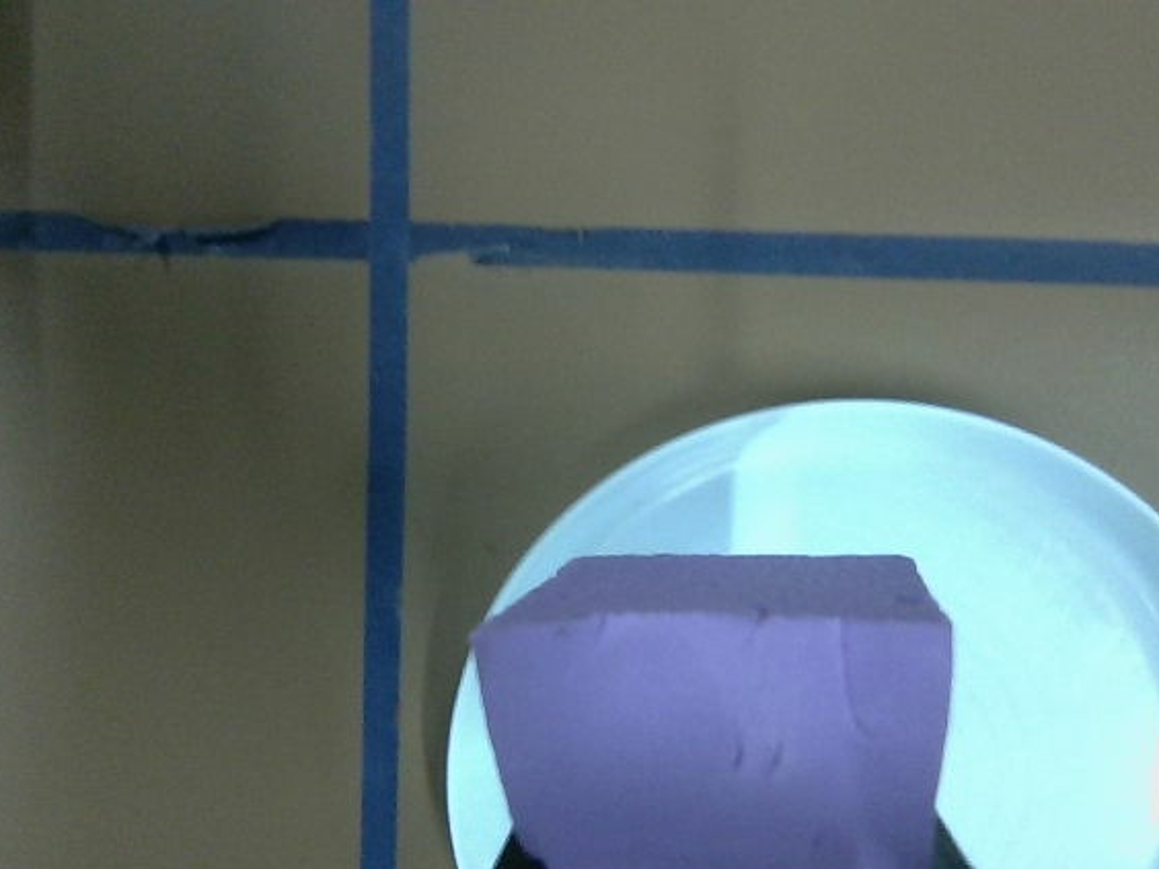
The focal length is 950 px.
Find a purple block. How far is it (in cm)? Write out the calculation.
Pixel: (718, 724)
Edge pixels: (500, 771), (938, 771)
Span in pixels = 938 − 500 = 438 px
Physical span ≈ 5.6 cm
Depth = focal length × physical span / span in pixels = 950 × 5.6 / 438 = 12.1 cm
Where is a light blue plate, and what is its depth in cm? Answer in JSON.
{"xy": [1116, 781], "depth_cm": 22.4}
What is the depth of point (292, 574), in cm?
24.4
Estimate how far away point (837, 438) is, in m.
0.217
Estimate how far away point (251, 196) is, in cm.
23.7
